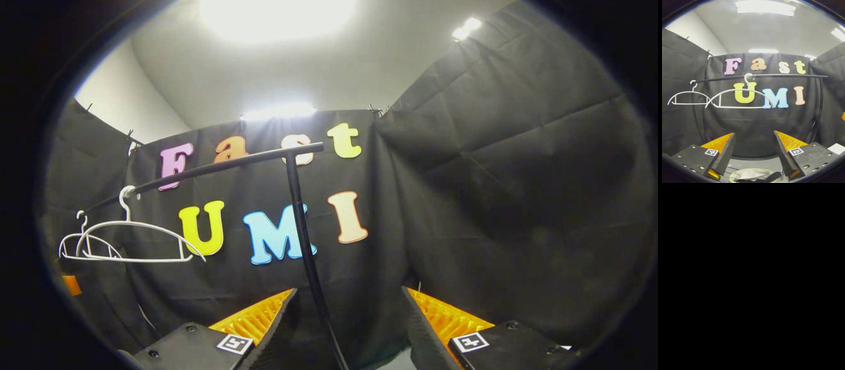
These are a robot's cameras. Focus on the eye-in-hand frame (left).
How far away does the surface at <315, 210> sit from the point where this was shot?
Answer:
Depth: 40.4 inches.
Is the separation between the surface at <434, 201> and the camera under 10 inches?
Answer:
no
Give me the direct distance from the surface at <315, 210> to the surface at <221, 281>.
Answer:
It's about 25.4 inches.
